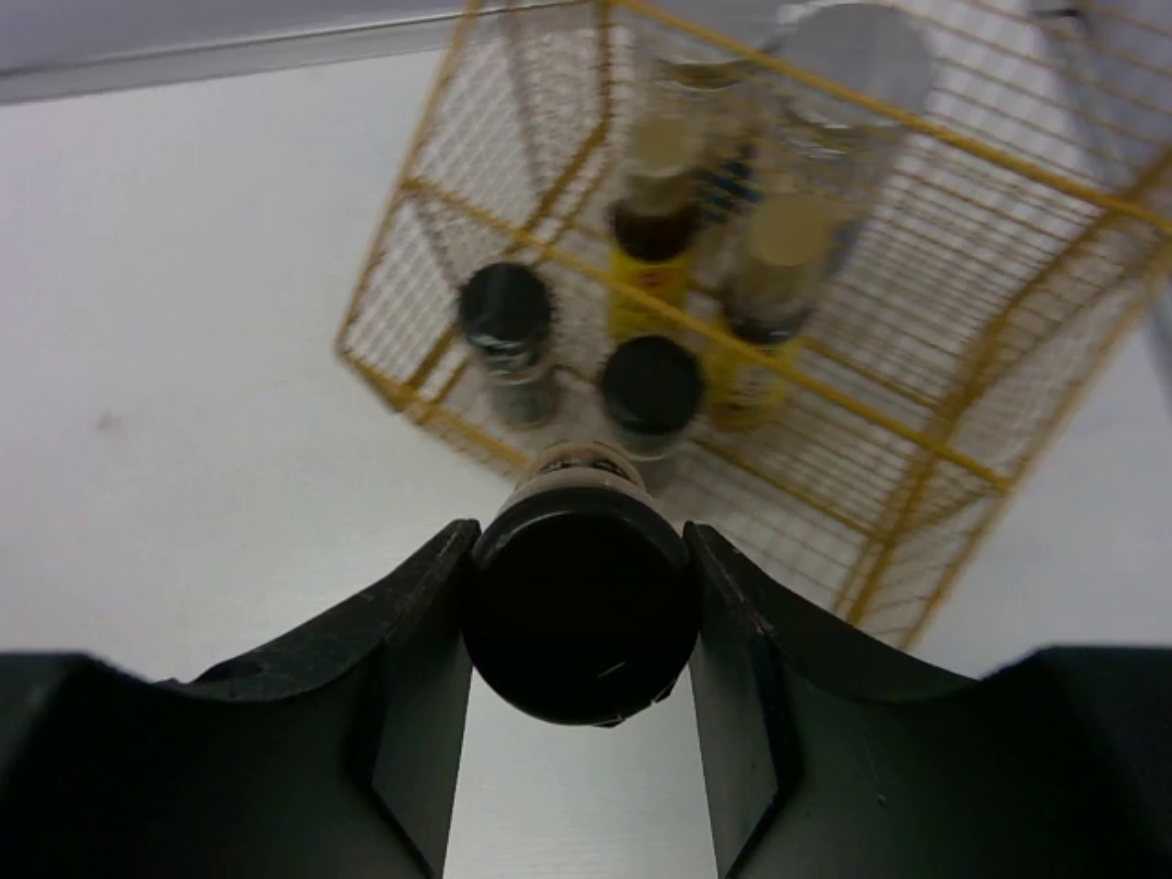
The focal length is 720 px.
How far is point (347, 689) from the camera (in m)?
0.069
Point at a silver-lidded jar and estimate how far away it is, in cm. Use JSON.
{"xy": [852, 65], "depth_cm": 25.3}
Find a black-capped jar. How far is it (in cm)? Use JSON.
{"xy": [583, 596], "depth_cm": 11.9}
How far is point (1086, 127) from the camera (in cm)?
46.9
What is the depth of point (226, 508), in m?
0.414
